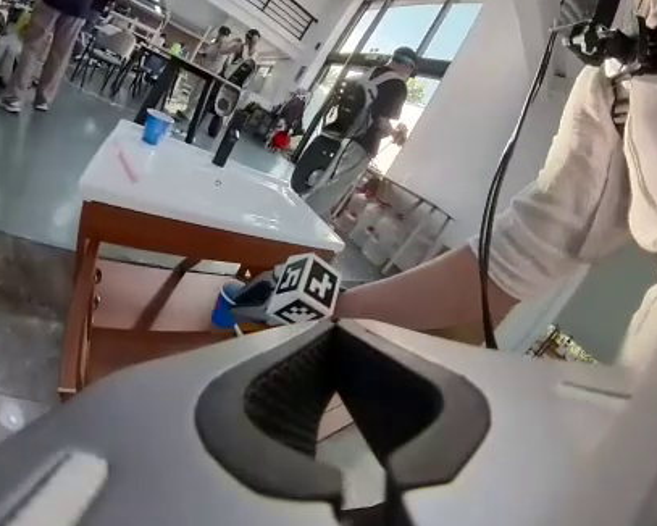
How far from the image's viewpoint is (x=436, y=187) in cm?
242.8

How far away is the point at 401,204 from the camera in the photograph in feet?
7.70

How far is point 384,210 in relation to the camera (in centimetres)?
232.0

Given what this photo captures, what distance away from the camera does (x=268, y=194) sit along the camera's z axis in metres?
0.71

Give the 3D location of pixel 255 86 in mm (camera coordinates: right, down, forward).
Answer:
(-1810, -4124, 4681)

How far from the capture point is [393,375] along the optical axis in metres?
0.08

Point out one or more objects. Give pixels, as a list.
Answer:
- cup (228, 304)
- counter (197, 191)

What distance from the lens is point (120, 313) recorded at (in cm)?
50.3

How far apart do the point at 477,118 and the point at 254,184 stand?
2657 mm

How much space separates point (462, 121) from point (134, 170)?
2964 millimetres

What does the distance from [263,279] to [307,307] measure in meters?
0.14

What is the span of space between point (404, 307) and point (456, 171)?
251.9 cm

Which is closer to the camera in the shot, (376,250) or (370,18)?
(376,250)

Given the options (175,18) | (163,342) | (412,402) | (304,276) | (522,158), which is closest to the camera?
(412,402)

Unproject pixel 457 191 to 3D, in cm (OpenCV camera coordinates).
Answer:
(136.2, -70.4, 228.2)

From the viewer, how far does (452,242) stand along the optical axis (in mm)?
2325

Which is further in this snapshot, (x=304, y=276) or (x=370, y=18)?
(x=370, y=18)

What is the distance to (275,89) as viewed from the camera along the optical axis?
15.758ft
